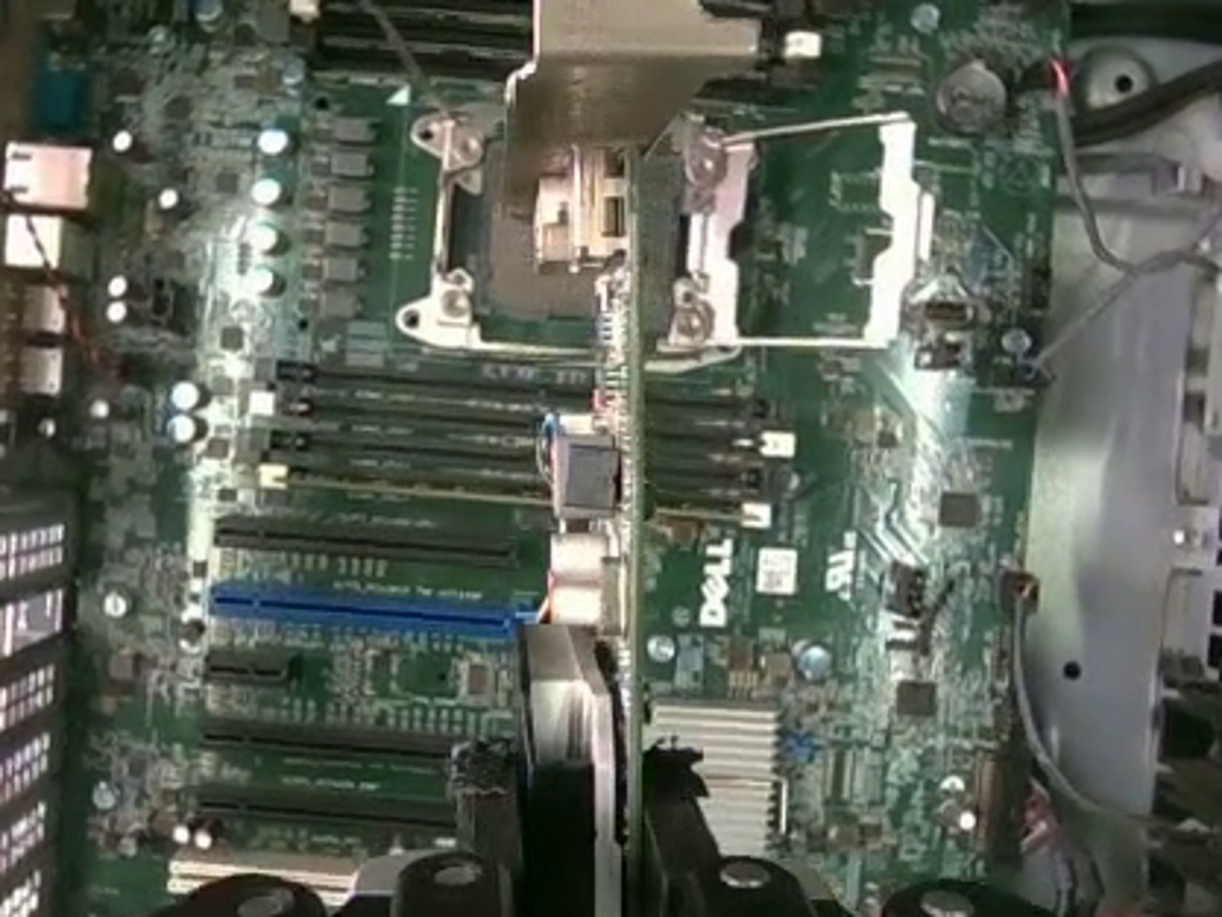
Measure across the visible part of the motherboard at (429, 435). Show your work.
True span ≈ 28.7 cm
Opposite edges: (76, 421), (1031, 459)
Span in the image = √((1031 - 76)² + (459 - 421)²) = 956 px
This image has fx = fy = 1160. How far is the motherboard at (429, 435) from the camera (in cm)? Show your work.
Distance from the camera = focal length · true span / span in the image = 1160 · 28.7 / 956 = 34.8 cm
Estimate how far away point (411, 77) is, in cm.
34.4
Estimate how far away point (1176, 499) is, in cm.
36.0
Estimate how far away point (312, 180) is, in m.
0.344
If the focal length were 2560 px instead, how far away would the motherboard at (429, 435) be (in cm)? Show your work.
Distance from the camera = focal length · true span / span in the image = 2560 · 28.7 / 956 = 76.9 cm
